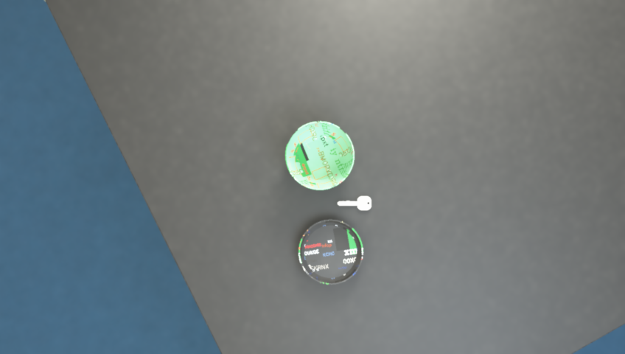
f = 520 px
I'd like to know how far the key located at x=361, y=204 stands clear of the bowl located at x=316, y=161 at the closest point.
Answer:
34 millimetres
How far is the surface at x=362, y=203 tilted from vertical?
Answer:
90 degrees
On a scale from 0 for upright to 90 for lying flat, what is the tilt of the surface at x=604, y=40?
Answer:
90 degrees
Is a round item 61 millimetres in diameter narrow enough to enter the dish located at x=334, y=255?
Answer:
yes
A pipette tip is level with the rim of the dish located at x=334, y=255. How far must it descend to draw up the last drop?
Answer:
13 millimetres
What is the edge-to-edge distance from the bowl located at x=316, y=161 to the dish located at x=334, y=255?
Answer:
51 millimetres
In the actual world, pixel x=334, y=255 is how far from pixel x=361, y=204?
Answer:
94 millimetres
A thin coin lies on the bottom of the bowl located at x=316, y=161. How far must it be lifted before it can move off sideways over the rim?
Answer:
49 millimetres
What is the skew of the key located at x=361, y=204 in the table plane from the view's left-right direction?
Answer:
0 degrees
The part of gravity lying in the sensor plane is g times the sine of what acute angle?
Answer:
7 degrees
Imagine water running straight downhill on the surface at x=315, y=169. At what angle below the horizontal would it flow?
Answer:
0 degrees
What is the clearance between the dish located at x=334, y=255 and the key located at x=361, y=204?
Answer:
28 millimetres
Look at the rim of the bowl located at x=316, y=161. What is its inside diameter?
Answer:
106 millimetres
